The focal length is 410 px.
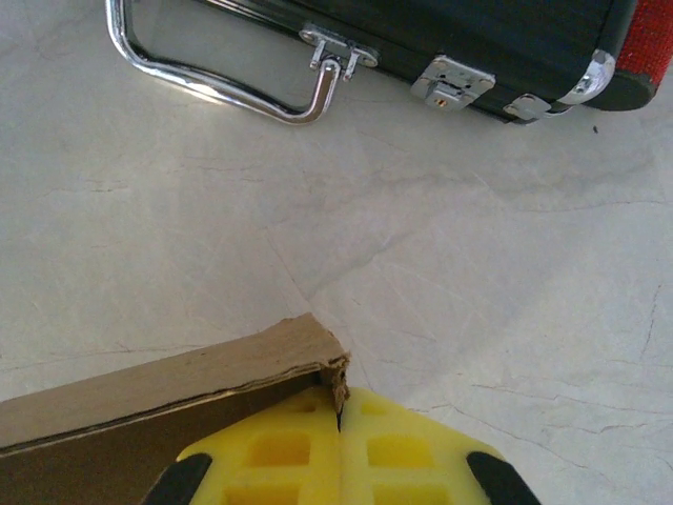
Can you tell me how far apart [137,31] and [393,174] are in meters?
0.142

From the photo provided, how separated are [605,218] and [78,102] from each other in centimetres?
27.7

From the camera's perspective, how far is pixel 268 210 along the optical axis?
208 millimetres

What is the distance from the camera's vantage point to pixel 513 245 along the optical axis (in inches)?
8.65

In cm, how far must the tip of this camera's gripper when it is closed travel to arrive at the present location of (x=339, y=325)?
12.2

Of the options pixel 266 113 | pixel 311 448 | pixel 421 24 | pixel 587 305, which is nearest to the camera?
pixel 311 448

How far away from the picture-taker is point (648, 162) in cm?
22.3

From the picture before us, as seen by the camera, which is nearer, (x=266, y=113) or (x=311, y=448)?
(x=311, y=448)

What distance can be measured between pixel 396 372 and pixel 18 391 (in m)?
0.191

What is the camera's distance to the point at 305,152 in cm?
20.7

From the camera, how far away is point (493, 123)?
214 millimetres

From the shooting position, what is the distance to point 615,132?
22.1cm

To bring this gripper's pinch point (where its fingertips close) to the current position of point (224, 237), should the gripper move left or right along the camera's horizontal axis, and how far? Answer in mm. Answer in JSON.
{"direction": "left", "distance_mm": 55}

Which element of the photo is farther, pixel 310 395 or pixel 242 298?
pixel 242 298

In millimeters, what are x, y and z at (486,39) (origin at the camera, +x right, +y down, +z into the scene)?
(56, -78, 149)

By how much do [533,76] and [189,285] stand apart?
0.177 metres

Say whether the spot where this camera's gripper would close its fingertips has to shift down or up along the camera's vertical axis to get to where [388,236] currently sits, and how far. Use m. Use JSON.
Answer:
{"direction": "up", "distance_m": 0.044}

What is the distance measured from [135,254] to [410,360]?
0.151 meters

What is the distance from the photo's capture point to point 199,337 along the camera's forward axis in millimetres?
209

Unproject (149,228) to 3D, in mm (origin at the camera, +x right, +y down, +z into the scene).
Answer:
(-90, -12, 203)

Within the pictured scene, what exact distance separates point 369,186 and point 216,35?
105 millimetres

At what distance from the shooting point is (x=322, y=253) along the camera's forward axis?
211 mm

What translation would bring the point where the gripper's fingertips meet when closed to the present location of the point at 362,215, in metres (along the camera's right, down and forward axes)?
(0.014, -0.055, 0.119)

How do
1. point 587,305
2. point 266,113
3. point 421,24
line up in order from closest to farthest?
point 421,24, point 266,113, point 587,305

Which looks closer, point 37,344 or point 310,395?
point 310,395

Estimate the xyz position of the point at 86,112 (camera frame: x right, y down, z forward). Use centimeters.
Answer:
(-11.8, -6.8, 19.7)

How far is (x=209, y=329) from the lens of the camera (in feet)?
0.685
